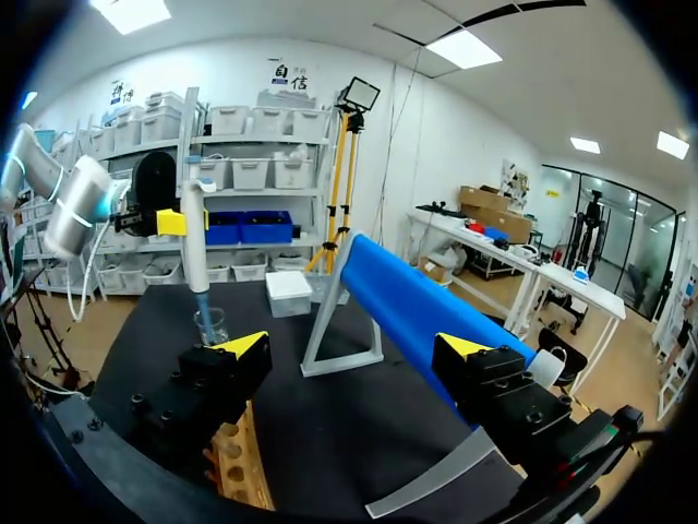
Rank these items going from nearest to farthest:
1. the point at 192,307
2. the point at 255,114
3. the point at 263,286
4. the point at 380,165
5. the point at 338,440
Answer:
the point at 338,440, the point at 192,307, the point at 263,286, the point at 255,114, the point at 380,165

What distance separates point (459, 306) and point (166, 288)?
0.789 meters

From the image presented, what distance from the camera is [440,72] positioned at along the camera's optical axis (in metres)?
2.055

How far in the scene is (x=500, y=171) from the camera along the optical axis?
327.7 cm

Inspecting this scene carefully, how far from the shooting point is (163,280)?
1.350 metres

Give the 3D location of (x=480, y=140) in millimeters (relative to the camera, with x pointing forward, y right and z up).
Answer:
(2889, 1986, 1799)

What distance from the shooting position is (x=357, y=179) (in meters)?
2.400

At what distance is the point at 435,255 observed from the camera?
2.845m

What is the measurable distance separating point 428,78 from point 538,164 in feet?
12.087

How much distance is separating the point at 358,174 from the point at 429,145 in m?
1.079

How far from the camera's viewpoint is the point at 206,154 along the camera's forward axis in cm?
165.2

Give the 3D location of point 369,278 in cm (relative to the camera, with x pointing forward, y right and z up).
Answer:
(26.5, 1.8, -2.7)

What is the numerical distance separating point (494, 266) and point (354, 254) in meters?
3.168

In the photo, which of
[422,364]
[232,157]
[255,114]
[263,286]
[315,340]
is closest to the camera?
[422,364]

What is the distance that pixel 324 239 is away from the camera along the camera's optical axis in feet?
6.319

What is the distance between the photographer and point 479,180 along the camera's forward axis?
10.283ft

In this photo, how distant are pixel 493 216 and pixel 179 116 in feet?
12.102

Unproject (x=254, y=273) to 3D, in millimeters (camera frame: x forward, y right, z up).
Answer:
(1780, -820, -151)

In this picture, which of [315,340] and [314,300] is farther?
[314,300]

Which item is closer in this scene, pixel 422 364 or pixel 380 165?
pixel 422 364

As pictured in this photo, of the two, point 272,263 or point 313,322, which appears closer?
point 313,322

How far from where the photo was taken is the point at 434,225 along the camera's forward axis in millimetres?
2115

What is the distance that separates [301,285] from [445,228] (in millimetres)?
1750
